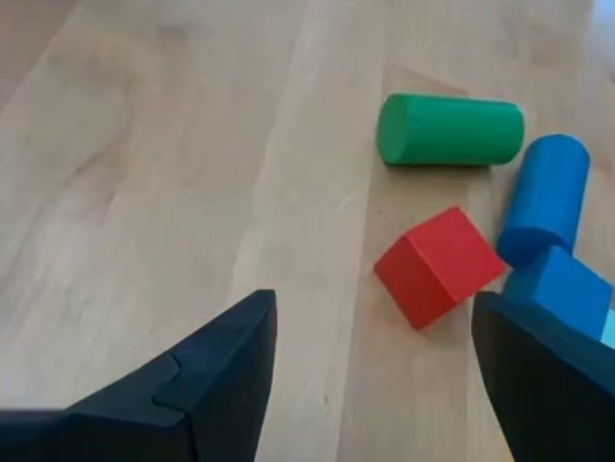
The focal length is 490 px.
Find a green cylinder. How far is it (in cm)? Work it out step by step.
Location: (438, 131)
Edge pixels: (377, 129), (524, 129)
Size in pixels = 524 - 377 = 147 px
Actual size: about 6.6 cm
Depth = focal length * actual size / size in pixels = 490 * 6.6 / 147 = 22.0 cm
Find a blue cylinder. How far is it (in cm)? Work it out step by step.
Location: (543, 220)
Edge pixels: (512, 192), (580, 212)
Size in pixels = sqrt((580 - 512)^2 + (212 - 192)^2) = 71 px
Actual size: about 2.9 cm
Depth = focal length * actual size / size in pixels = 490 * 2.9 / 71 = 20.0 cm
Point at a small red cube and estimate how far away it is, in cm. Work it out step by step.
Location: (441, 262)
Edge pixels: (393, 295), (480, 235)
Size in pixels = sqrt((480 - 393)^2 + (295 - 235)^2) = 106 px
Actual size: about 3.9 cm
Depth = focal length * actual size / size in pixels = 490 * 3.9 / 106 = 18.0 cm
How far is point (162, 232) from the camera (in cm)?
17.3
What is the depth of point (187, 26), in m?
0.223
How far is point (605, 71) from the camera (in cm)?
32.1
